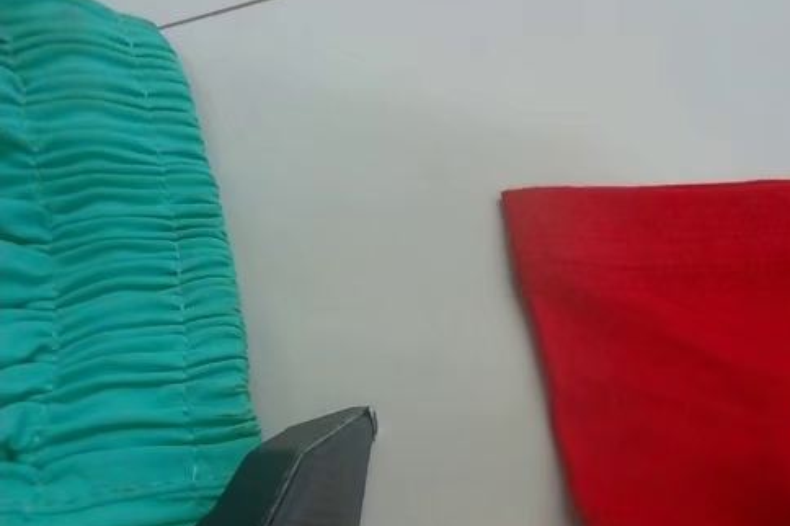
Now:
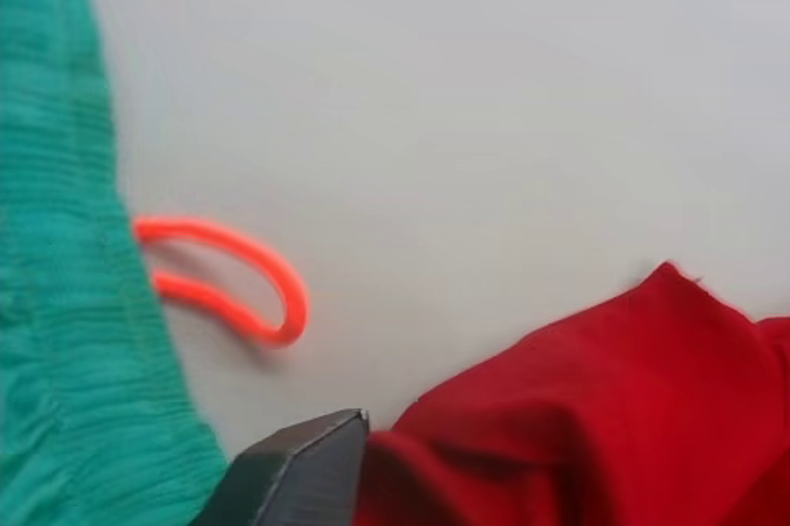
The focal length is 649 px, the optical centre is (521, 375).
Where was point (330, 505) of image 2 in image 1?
on the gripper
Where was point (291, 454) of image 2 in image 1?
on the gripper
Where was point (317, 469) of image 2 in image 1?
on the gripper
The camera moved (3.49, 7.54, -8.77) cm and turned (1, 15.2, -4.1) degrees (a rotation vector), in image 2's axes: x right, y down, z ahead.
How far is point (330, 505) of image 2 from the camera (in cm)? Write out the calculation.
Same point in image 1: it moves with the camera, so can't triangulate
Estimated depth ~ 8.2 cm
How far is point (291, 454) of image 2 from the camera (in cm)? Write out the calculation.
Same point in image 1: it moves with the camera, so can't triangulate
Estimated depth ~ 7.3 cm
